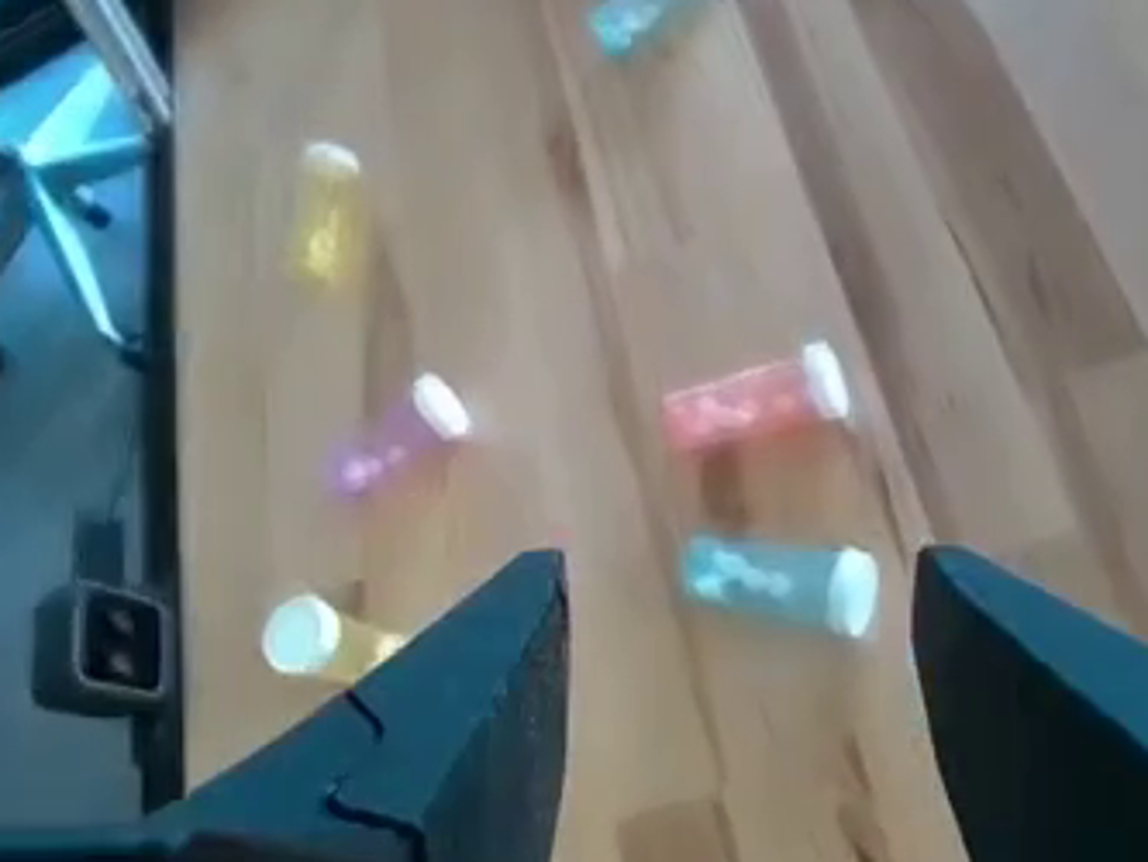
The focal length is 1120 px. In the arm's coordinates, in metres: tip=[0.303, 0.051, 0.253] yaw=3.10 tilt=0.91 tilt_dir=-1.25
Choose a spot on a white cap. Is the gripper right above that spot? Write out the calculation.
White cap: pixel (856, 577)
Going straight down, the gripper lands at: (1063, 836)
Offset right in the picture ≈ -0.051 m
Offset up in the picture ≈ 0.080 m
Picture right, in the arm's axes = (cos(yaw), sin(yaw)) = (cos(3.10), sin(3.10)) = (-0.999, 0.042)
Picture up, in the arm's axes = (-sin(yaw), cos(yaw)) = (-0.042, -0.999)
Move = offset right × picture right + offset up × picture up = -0.051 × (-0.999, 0.042) + 0.080 × (-0.042, -0.999) = (0.048, -0.082) m
Target = tip + move = (0.303, 0.051) + (0.048, -0.082) = (0.351, -0.031) m
Length of the move = √(0.048² + (-0.082)²) = 0.095 m
Lined up (within 0.02 m)? 0.095 ≥ 0.02, so no
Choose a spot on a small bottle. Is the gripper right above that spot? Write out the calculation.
Small bottle: pixel (787, 394)
Going straight down, the gripper lands at: (1063, 836)
Offset right in the picture ≈ -0.072 m
Offset up in the picture ≈ 0.153 m
Picture right, in the arm's axes = (cos(yaw), sin(yaw)) = (cos(3.10), sin(3.10)) = (-0.999, 0.042)
Picture up, in the arm's axes = (-sin(yaw), cos(yaw)) = (-0.042, -0.999)
Move = offset right × picture right + offset up × picture up = -0.072 × (-0.999, 0.042) + 0.153 × (-0.042, -0.999) = (0.066, -0.156) m
Target = tip + move = (0.303, 0.051) + (0.066, -0.156) = (0.369, -0.105) m
Length of the move = √(0.066² + (-0.156)²) = 0.169 m
Lined up (within 0.02 m)? 0.169 ≥ 0.02, so no
